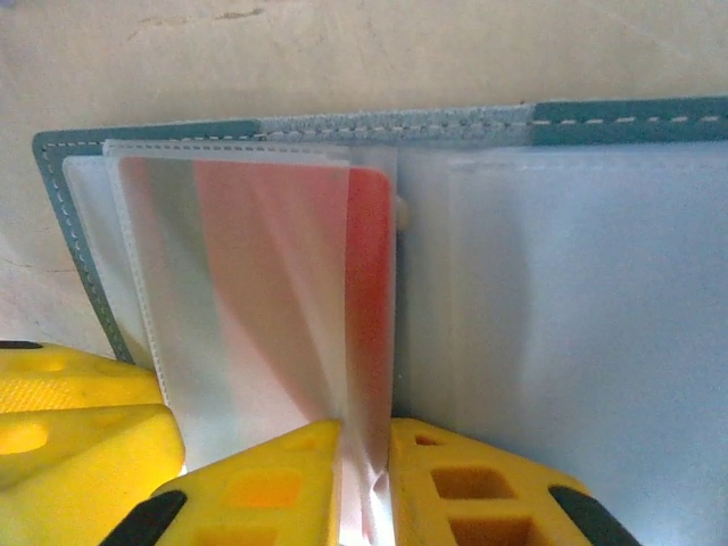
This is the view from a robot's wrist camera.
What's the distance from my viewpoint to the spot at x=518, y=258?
65 millimetres

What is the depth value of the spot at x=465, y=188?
65 millimetres

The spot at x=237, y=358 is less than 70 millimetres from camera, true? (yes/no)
no

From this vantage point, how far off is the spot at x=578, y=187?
59 millimetres

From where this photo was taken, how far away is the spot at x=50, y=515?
73 millimetres

